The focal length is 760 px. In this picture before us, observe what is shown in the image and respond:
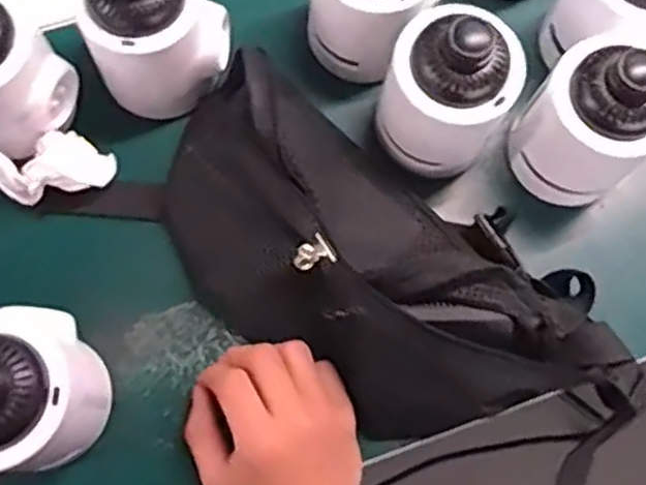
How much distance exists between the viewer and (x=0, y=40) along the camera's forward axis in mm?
422

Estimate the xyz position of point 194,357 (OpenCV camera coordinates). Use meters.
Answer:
(-0.080, 0.071, 0.479)

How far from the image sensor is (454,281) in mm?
412

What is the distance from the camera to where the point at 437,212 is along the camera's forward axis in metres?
0.509

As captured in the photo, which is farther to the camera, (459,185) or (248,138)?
(459,185)

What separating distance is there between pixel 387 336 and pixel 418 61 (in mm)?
158

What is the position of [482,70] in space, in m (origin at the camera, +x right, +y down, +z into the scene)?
(0.087, -0.094, 0.415)

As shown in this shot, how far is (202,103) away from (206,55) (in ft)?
0.169

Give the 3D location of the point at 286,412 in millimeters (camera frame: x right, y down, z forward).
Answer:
(-20, 92, 419)

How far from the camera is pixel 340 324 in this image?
0.448m

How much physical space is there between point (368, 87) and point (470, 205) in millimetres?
109

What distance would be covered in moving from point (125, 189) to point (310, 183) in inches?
5.06

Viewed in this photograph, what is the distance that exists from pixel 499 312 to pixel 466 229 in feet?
0.339

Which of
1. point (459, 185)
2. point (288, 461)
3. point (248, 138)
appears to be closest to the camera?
point (288, 461)

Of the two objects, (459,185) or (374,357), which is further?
(459,185)

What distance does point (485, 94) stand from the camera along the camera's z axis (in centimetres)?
42.8

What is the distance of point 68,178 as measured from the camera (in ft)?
1.535

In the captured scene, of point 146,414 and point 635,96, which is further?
point 146,414

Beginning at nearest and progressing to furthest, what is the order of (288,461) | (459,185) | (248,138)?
(288,461) → (248,138) → (459,185)

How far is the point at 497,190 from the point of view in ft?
1.689

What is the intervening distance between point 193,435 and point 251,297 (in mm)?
86

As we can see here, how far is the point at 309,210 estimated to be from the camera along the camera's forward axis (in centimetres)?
44.9

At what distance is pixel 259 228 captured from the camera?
0.456 meters
